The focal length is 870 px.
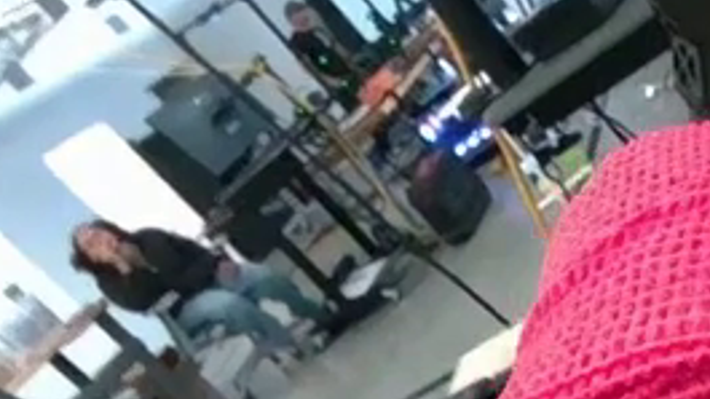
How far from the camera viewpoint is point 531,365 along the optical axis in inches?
3.47

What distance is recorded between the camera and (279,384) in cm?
492.6

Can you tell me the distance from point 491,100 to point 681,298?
3.409 feet

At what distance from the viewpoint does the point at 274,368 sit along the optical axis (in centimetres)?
512.3

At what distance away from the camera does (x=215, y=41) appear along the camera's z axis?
188.70 inches

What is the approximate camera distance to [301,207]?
4556mm

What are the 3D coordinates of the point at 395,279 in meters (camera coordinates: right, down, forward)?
(0.218, 0.415, 4.490)

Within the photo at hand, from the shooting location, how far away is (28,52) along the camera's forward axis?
4.822m

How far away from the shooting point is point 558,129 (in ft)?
3.605

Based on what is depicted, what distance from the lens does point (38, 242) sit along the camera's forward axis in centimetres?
477.2

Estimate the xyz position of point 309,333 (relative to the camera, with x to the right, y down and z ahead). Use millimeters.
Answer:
(-222, 709, 4664)

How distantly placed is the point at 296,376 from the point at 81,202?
4.674 feet

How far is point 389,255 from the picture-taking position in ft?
15.212

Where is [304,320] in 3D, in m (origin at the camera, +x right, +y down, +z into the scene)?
(-0.247, 0.633, 4.632)

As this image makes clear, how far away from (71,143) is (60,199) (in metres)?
0.296
